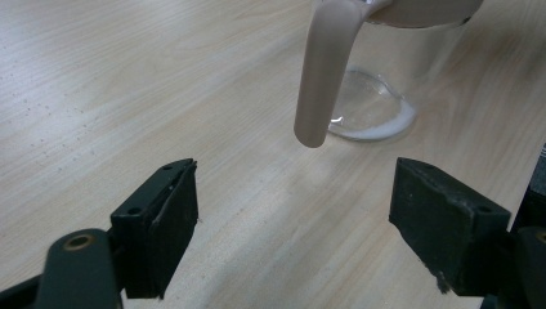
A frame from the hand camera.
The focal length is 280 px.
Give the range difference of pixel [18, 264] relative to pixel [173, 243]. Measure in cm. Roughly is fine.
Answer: about 5 cm
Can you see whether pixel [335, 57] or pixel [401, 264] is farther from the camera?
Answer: pixel [401, 264]
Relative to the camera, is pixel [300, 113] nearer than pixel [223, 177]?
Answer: yes
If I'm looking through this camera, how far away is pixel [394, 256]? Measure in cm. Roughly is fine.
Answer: about 13 cm
